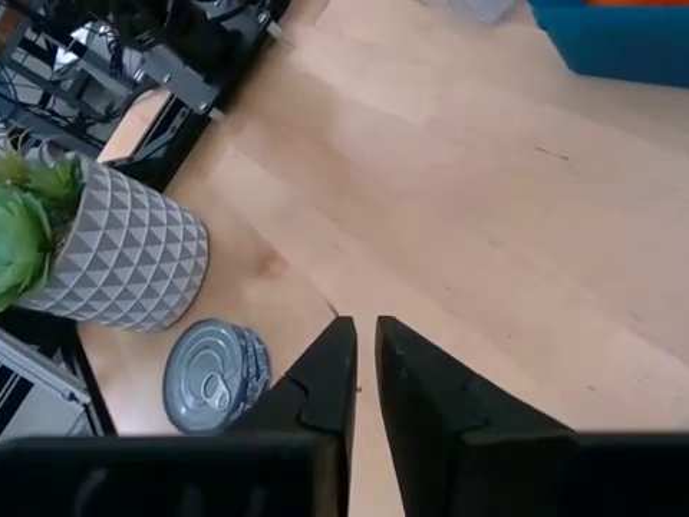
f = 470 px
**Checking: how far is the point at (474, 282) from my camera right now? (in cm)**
28.7 centimetres.

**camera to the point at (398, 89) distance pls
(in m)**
0.372 metres.

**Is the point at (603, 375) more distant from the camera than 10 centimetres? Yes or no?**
Yes.

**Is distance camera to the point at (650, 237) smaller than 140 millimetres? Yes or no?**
No.

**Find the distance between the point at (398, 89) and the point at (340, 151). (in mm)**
66 millimetres.

